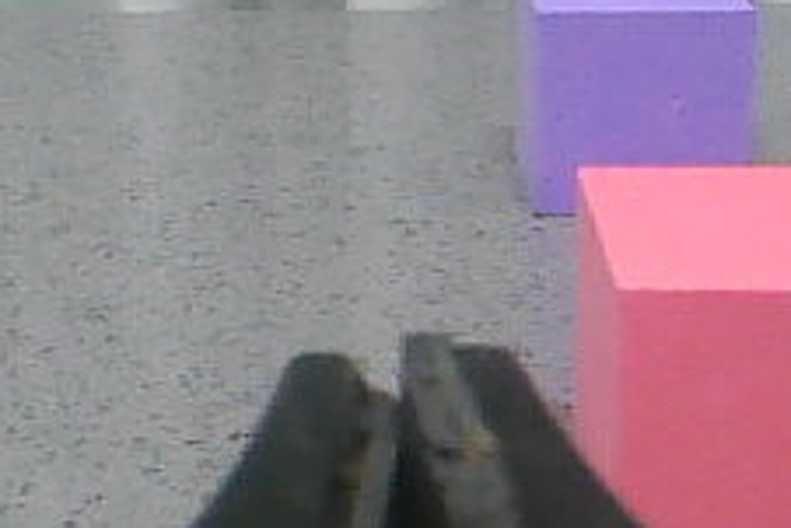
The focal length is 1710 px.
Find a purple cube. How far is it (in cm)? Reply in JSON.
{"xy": [635, 85], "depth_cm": 48.0}
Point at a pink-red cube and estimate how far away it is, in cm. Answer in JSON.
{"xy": [775, 386], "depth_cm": 29.2}
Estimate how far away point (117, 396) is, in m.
0.382
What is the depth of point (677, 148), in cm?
48.6
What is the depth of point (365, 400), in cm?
11.2
